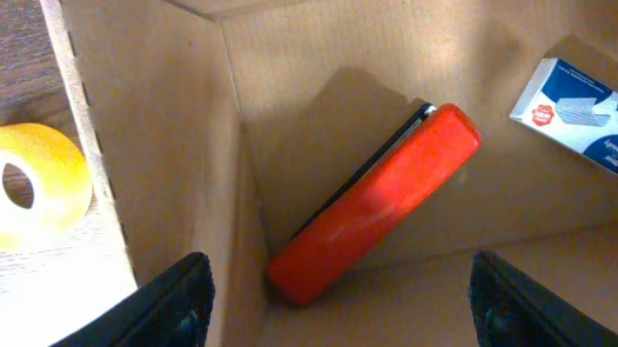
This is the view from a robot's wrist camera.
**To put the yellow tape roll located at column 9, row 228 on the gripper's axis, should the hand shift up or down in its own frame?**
down

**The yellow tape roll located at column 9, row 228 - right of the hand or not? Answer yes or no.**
no

